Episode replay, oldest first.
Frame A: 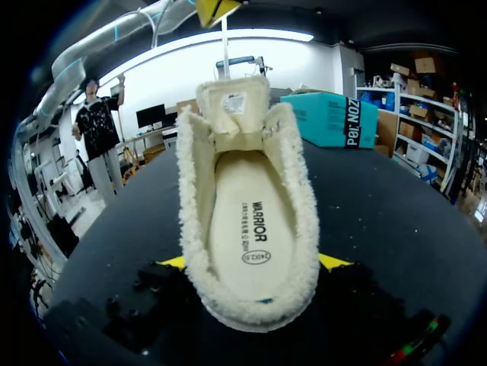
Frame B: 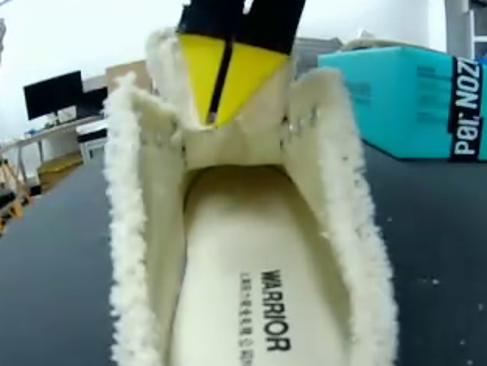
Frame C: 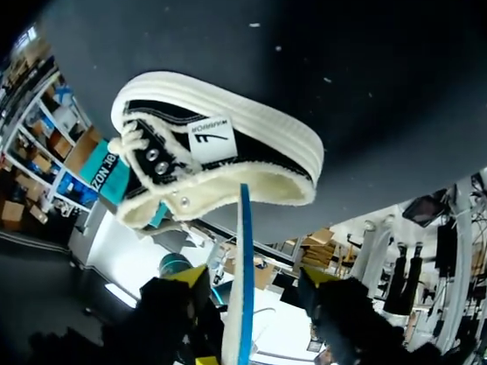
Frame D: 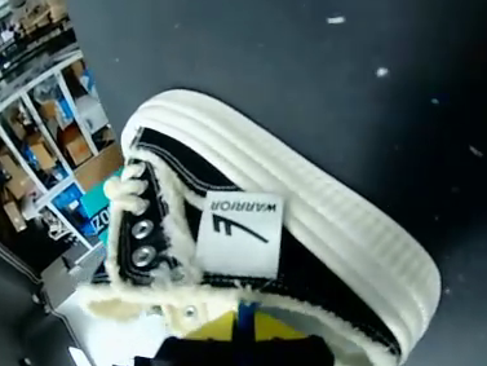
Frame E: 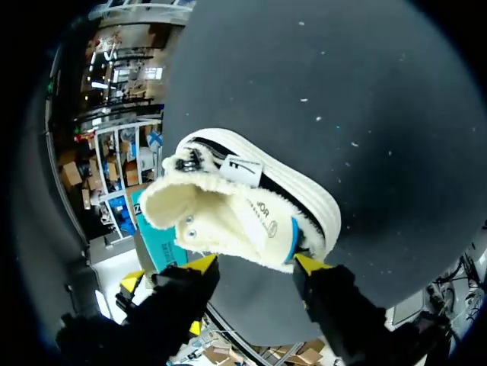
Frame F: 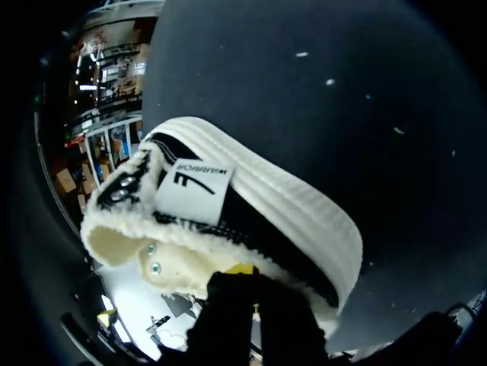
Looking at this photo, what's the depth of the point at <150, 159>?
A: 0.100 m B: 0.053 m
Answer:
A: 0.100 m
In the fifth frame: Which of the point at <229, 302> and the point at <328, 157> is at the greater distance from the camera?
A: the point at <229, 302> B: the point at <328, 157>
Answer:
A: the point at <229, 302>
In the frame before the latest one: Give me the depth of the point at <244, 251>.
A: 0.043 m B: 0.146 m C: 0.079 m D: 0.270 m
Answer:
B: 0.146 m
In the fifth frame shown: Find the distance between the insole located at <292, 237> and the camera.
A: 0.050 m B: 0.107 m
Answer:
B: 0.107 m
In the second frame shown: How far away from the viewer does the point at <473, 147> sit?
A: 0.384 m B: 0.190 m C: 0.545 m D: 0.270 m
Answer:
A: 0.384 m
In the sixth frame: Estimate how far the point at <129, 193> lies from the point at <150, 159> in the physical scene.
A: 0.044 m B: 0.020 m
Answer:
A: 0.044 m
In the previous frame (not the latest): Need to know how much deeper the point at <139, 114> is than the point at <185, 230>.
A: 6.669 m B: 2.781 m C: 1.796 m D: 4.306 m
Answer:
C: 1.796 m
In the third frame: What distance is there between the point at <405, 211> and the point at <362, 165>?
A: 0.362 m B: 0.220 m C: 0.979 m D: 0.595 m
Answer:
C: 0.979 m
